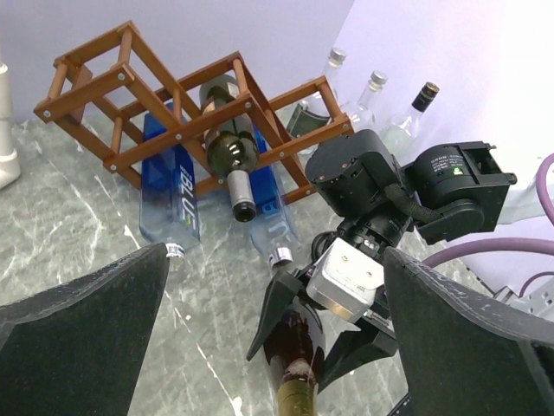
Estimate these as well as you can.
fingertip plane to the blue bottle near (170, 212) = 22.0 centimeters
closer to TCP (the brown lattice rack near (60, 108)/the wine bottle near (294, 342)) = The wine bottle
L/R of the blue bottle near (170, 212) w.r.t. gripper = Left
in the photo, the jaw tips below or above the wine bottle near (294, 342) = Above
